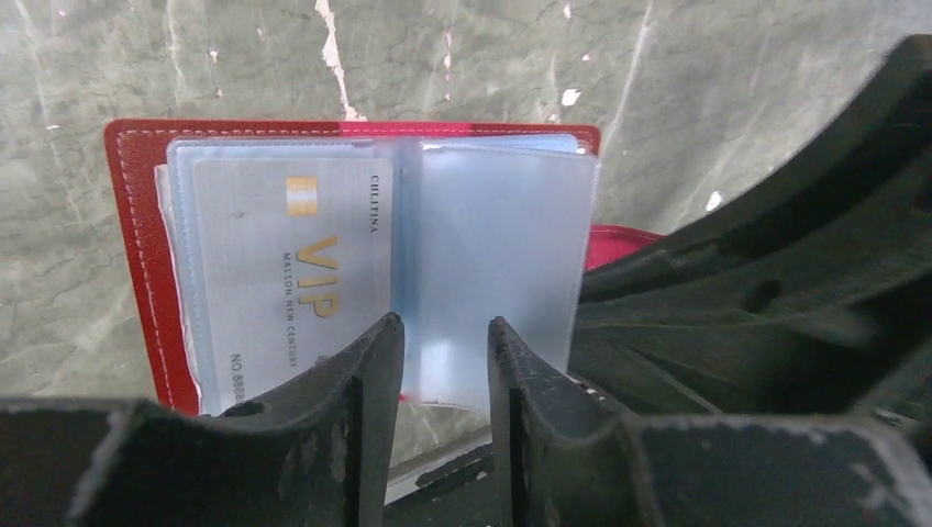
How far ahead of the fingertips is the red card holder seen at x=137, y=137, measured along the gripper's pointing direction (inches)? 0.8 inches in the pointing direction.
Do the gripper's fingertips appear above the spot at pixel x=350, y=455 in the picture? Yes.
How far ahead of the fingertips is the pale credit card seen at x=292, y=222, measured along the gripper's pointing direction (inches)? 0.6 inches in the pointing direction.
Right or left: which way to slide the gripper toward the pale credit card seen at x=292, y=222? left
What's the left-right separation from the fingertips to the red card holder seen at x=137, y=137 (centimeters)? It's 7.8 centimeters to the left.
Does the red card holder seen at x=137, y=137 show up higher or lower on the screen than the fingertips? The red card holder seen at x=137, y=137 is higher in the shot.
